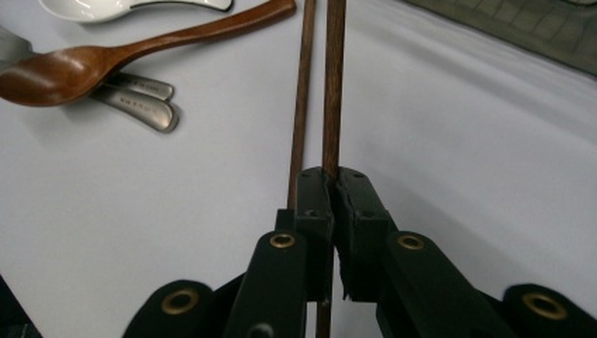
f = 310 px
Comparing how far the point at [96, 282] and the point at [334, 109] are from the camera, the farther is the point at [96, 282].
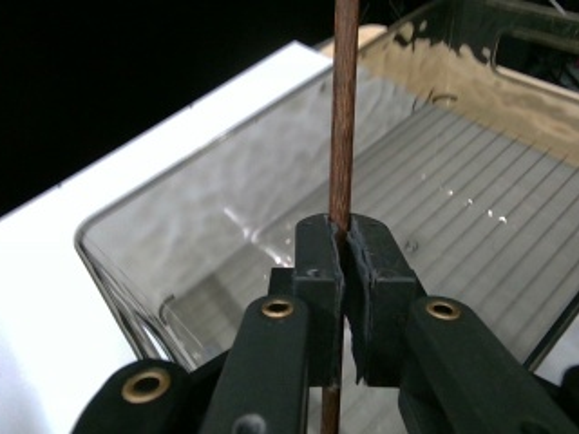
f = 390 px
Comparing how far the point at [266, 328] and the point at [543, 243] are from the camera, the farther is the point at [543, 243].
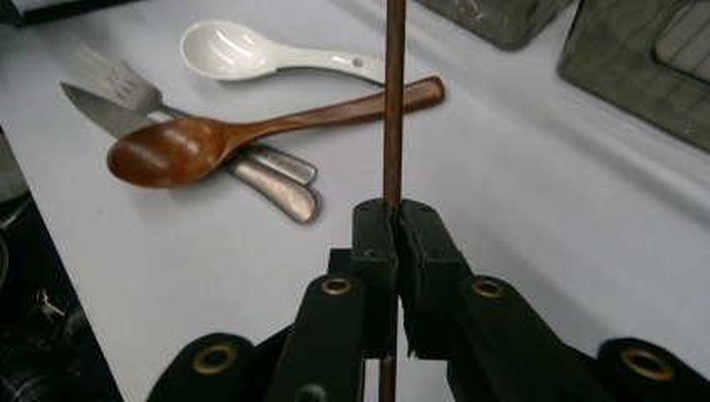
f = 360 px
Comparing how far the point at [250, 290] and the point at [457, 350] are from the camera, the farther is the point at [250, 290].
